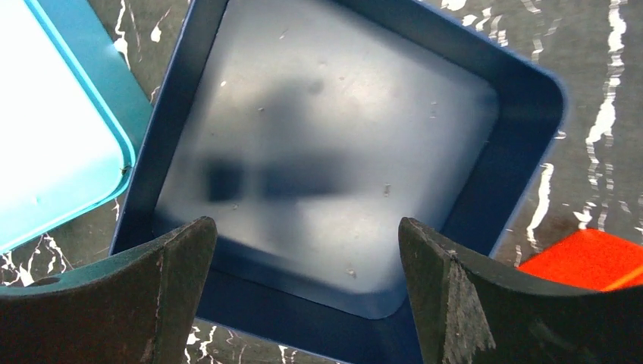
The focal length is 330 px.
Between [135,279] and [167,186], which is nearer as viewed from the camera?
[135,279]

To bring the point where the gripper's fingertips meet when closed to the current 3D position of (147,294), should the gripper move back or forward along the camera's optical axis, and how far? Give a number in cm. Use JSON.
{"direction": "back", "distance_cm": 5.9}

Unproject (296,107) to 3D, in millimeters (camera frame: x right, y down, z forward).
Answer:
(-16, -48, 202)

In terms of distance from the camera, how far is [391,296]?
0.780 feet

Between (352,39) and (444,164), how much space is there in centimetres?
10.1

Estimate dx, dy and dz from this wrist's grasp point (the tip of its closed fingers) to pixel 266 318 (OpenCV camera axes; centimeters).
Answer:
(-2.4, 6.0, 4.0)

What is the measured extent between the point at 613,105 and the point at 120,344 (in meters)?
0.306

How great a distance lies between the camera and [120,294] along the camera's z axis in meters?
0.078

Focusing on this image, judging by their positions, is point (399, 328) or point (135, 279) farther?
point (399, 328)

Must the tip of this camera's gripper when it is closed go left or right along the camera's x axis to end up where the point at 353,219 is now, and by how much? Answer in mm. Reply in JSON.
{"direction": "right", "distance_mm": 29}

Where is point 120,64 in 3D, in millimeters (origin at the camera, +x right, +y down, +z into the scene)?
(-111, -67, 180)

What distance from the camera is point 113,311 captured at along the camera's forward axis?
7.5cm

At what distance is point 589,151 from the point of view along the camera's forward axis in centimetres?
23.2

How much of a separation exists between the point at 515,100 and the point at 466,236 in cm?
8.7

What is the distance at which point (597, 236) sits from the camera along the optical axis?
9.30 inches

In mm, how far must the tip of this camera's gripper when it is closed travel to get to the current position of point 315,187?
67

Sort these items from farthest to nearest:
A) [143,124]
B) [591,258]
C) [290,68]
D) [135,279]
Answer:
1. [591,258]
2. [290,68]
3. [143,124]
4. [135,279]

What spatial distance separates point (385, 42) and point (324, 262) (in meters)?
0.148

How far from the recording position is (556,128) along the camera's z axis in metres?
0.164

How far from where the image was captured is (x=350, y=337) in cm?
20.9

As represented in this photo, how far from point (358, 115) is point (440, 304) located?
135 millimetres

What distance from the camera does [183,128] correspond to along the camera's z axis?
0.196 metres

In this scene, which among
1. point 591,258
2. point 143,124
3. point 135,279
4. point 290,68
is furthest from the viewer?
point 591,258

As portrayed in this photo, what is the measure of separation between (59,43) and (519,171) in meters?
0.232

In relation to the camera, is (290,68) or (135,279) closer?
(135,279)

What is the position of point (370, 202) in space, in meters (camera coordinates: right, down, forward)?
(0.032, 0.012, 0.221)

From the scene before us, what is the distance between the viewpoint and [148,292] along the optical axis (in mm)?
91
